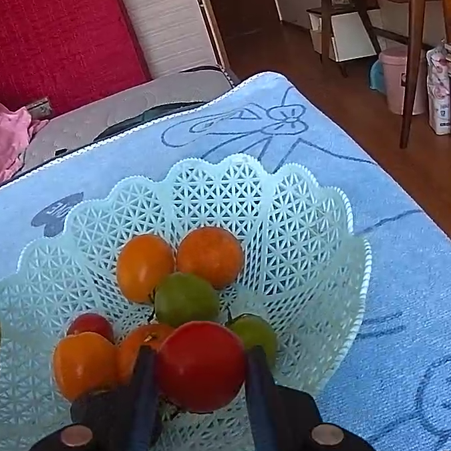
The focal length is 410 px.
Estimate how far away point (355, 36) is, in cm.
234.7
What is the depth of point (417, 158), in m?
1.535
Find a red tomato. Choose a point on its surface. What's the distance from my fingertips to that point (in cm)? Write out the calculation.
Where the fingertips would meet: pixel (200, 370), depth ≈ 12.9 cm
Red tomato: pixel (201, 367), depth ≈ 11.2 cm
Ahead = object depth − fingertip depth = 11.2 − 12.9 = -1.7 cm
Right of the fingertips ≈ 0.0 cm
Down from the fingertips ≈ -0.6 cm
Total distance = √(ahead² + right² + down²) = √((-1.7)² + 0.0² + (-0.6)²) = 1.8 cm
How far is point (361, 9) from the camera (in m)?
2.210
